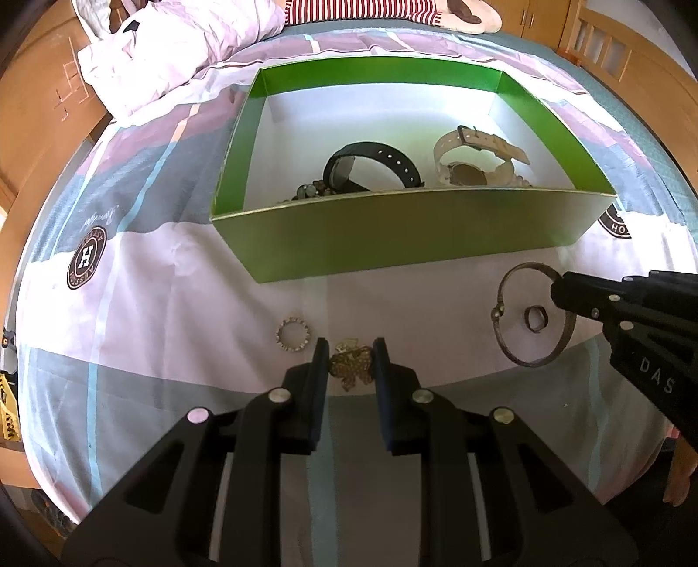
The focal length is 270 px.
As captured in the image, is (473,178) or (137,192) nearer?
(473,178)

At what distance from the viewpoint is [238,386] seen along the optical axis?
0.473 feet

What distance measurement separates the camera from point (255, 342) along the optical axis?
0.514 feet

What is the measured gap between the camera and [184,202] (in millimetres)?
213

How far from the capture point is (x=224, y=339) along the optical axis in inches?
6.20

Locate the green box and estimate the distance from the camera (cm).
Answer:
(393, 236), 14.5 cm

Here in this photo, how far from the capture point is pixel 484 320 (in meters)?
0.159

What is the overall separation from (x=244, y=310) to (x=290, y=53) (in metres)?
0.529

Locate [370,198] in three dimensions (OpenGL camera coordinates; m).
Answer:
(0.009, 0.035, -0.114)

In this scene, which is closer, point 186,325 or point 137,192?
point 186,325

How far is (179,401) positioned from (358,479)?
124 millimetres

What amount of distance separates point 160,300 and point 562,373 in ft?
0.997

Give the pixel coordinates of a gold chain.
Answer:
(351, 364)

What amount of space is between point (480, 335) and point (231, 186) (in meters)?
0.177

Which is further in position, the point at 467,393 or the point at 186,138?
the point at 186,138

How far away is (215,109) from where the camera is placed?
0.291m

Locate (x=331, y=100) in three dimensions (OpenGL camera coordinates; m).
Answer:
(-0.019, 0.192, -0.244)

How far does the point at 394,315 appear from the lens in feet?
0.534

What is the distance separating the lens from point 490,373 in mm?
144
